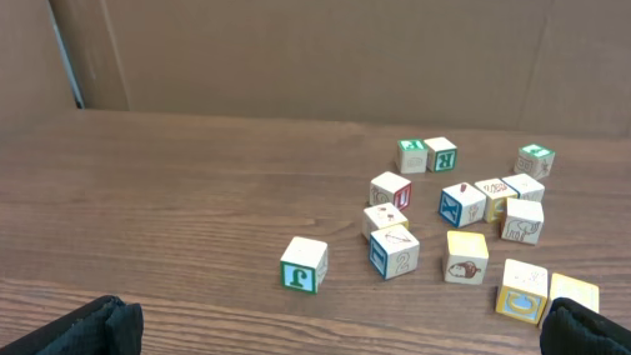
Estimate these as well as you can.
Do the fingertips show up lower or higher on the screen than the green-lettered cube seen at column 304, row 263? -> The fingertips are lower in the photo.
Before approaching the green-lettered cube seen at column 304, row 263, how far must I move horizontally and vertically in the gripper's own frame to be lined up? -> Move 0.6in to the left and 4.9in down.
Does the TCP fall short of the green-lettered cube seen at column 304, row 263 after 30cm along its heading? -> no
